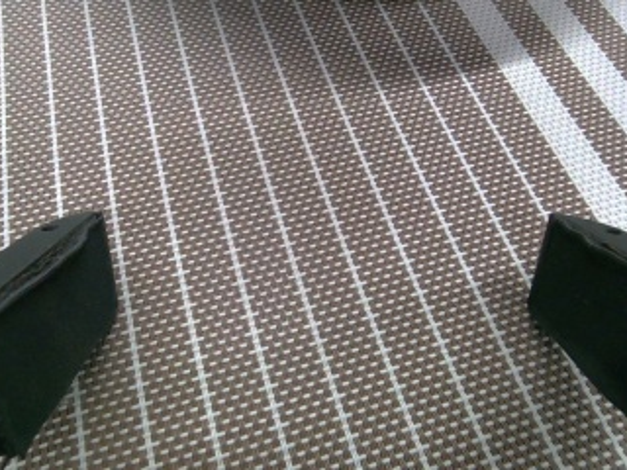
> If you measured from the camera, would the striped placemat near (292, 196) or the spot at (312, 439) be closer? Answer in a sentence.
The spot at (312, 439) is closest.
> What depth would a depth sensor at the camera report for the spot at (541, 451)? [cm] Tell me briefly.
Looks like 8.6 centimeters.
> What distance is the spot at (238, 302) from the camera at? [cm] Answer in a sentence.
It's roughly 9.5 centimeters from the lens.
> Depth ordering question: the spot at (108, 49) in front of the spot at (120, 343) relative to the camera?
No.
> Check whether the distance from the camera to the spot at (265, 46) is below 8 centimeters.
No.
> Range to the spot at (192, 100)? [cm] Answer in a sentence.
I'd estimate 11.6 centimeters.
